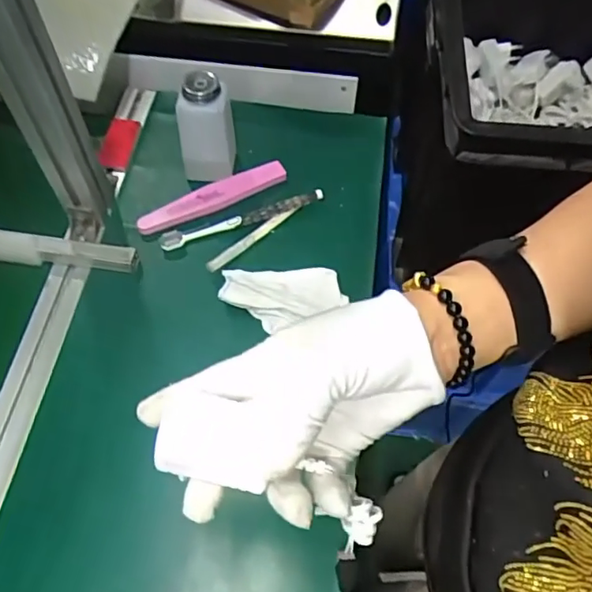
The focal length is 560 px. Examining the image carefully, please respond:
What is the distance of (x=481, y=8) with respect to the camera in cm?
69.8

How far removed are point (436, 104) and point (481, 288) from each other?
0.575 metres

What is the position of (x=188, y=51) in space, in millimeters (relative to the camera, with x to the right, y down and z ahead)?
(-147, -334, 767)

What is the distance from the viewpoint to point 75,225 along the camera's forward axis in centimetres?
59.8

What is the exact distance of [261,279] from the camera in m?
0.577

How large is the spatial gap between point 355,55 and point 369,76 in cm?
3.9

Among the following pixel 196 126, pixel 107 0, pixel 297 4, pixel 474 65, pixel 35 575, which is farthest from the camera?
pixel 474 65

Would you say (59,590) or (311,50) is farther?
(311,50)

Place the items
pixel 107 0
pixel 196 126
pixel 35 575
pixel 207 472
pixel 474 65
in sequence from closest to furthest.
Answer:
pixel 207 472 → pixel 35 575 → pixel 196 126 → pixel 107 0 → pixel 474 65

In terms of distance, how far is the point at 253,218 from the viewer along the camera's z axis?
2.005 feet

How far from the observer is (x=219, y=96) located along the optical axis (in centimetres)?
56.9

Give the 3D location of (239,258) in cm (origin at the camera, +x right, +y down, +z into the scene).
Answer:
(-6.0, -4.0, 59.5)

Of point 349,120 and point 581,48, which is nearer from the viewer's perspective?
point 349,120

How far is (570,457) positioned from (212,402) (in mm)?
170

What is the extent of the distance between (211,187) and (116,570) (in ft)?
1.287

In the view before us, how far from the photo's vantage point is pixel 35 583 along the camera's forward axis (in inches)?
19.43

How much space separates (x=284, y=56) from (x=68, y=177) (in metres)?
0.355

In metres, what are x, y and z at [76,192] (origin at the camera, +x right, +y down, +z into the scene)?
(-0.224, -0.105, 0.571)

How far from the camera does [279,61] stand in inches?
29.80

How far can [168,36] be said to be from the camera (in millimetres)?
753

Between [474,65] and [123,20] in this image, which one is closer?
[123,20]

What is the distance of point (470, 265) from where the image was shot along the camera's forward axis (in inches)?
12.31

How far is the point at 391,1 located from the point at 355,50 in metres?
0.073
